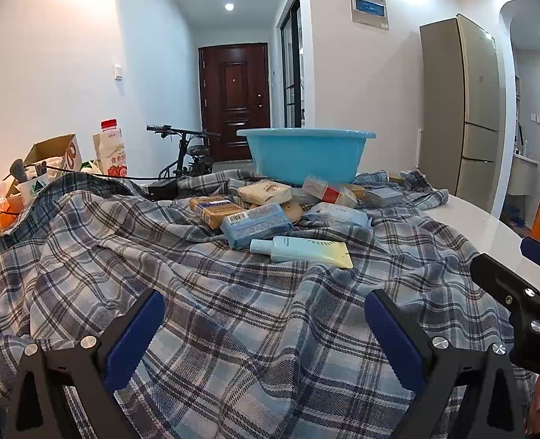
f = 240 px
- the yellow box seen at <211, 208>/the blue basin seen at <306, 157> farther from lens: blue basin
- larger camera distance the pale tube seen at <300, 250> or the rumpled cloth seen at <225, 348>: pale tube
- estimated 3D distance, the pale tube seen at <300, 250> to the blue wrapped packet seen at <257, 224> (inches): 2.6
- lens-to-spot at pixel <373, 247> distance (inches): 10.8
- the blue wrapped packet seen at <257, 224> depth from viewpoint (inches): 11.4
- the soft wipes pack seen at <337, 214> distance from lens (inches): 12.6
